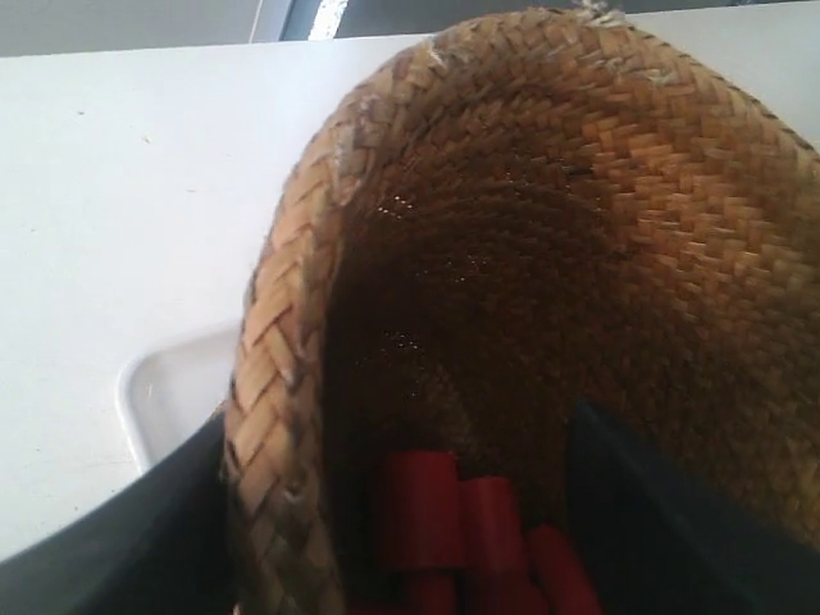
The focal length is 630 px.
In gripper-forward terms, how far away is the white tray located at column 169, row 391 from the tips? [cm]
20.6 cm
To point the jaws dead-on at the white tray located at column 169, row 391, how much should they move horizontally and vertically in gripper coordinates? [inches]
Left: 5.2 in, down: 4.3 in
